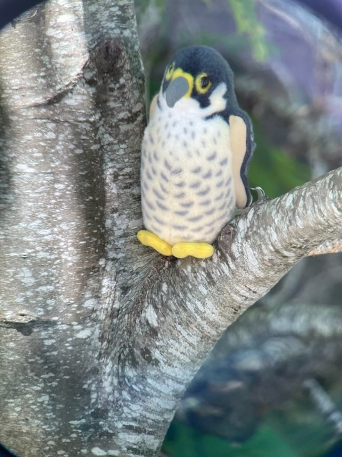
Length of the straight line joining the plush falcon toy located at <194, 156> and the spot at pixel <320, 233>? Answer in centimeters. A rough figure will do. Return JSON. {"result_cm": 10}
Estimate, in the real 3D scene, the distance from the spot at pixel <99, 46> to the spot at pixel <58, 340>. Answer in centimeters. A rough figure will do. Return JSON. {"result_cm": 22}
Less than 80 centimetres between the lens and the plush falcon toy located at <194, 156>? Return JSON. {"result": true}
is the spot at pixel <320, 233> more distant from the lens than the spot at pixel <58, 340>
Return JSON. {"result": false}
Tell me the distance from the camera to the spot at pixel <99, 46>. Answer in centimeters. A rough figure will do. Return JSON. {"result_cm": 54}
What's the distance to the spot at pixel <202, 153> from the camera position? Answer in centimeters. A rough figure will do. Return JSON. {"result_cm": 52}
